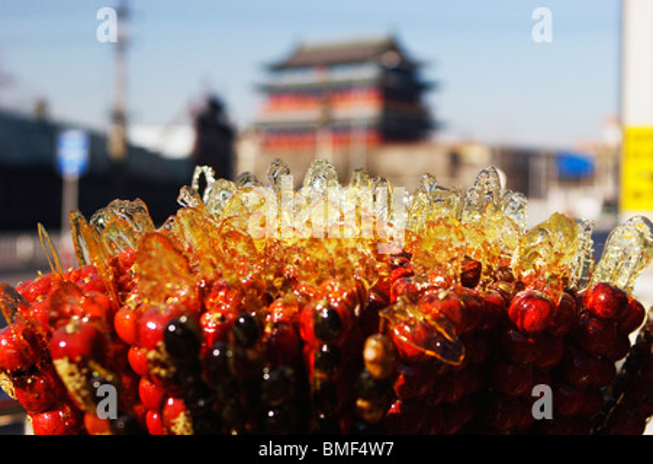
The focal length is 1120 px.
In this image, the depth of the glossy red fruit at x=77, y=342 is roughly 0.591 m.
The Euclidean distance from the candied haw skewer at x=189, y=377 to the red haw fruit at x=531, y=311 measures 0.196 m.
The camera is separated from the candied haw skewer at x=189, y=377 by 0.596 m.
